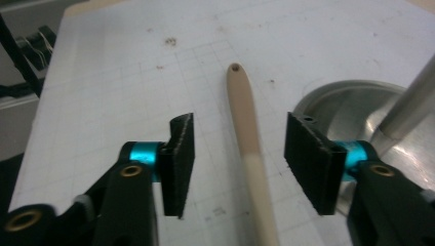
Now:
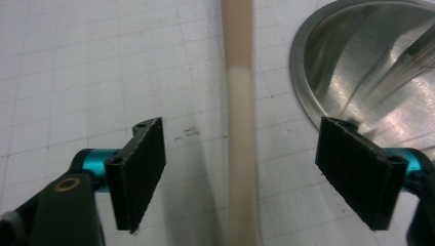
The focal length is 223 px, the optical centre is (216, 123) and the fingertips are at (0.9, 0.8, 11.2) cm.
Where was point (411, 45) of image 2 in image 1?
[380, 124]
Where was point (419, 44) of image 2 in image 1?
[385, 123]
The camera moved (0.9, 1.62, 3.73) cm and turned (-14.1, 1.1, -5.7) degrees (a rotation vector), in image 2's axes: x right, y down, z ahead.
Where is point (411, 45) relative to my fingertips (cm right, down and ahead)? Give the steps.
Match in image 1: (380, 124)
Lens distortion: small
With the camera's turn undone = (380, 124) rotated by (14.1, -1.1, 5.7) degrees = (379, 85)
Disparity in y = 85 - 45 = 40 px
Pixels from centre = 85 - 123 = -38 px
Depth = (focal length · move down - pixels from centre · move ahead) / disparity = (223 · 1.62 - (-38) · 3.73) / 40 = (361.26 - (-141.74)) / 40 = 503 / 40 = 12.6 cm
Right of the camera = (x - centre x) · depth / focal length = (411 - 216) · 12.6 / 223 = 11.0 cm
Down from the camera = (y - centre y) · depth / focal length = (45 - 123) · 12.6 / 223 = -4.4 cm
Offset = (right, down, depth) - fingertips = (11.0, -4.4, 12.6) - (0.9, 0.8, 11.2) = (10.1, -5.2, 1.4) cm
Is that point where the fingertips would close? no
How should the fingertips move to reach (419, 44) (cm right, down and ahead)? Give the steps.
Match in image 1: (385, 123)
Lens distortion: small
With the camera's turn undone = (385, 123) rotated by (14.1, -1.1, 5.7) degrees = (384, 85)
Disparity in y = 85 - 44 = 41 px
Pixels from centre = 85 - 123 = -38 px
Depth = (focal length · move down - pixels from centre · move ahead) / disparity = (223 · 1.62 - (-38) · 3.73) / 41 = (361.26 - (-141.74)) / 41 = 503 / 41 = 12.3 cm
Right of the camera = (x - centre x) · depth / focal length = (419 - 216) · 12.3 / 223 = 11.2 cm
Down from the camera = (y - centre y) · depth / focal length = (44 - 123) · 12.3 / 223 = -4.4 cm
Offset = (right, down, depth) - fingertips = (11.2, -4.4, 12.3) - (0.9, 0.8, 11.2) = (10.3, -5.2, 1.1) cm
Is that point where the fingertips would close? no
